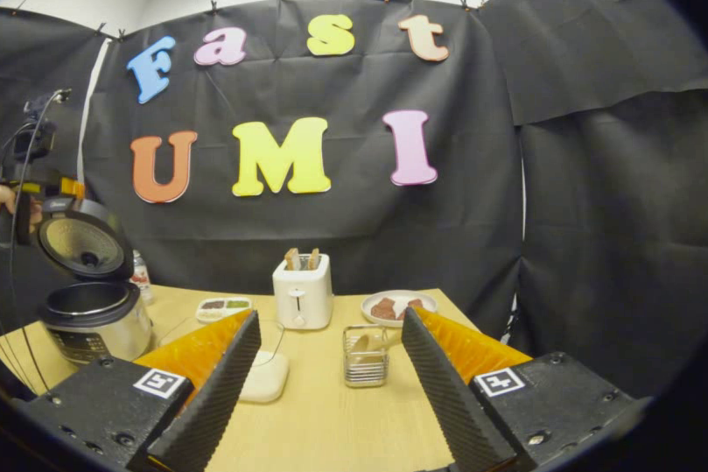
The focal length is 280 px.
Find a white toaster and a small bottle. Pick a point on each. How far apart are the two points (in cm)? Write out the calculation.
White toaster: at (303, 286), depth ≈ 60.7 cm
Small bottle: at (139, 278), depth ≈ 68.0 cm
Difference across the image ≈ 51.1 cm
Depth difference = 68.0 - 60.7 = 7.3 cm
Total distance = √(difference across the image² + depth difference²) = √(51.1² + 7.3²) = 51.6 cm
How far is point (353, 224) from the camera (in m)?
0.95
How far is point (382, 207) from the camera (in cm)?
94.3
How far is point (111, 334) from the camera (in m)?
0.32
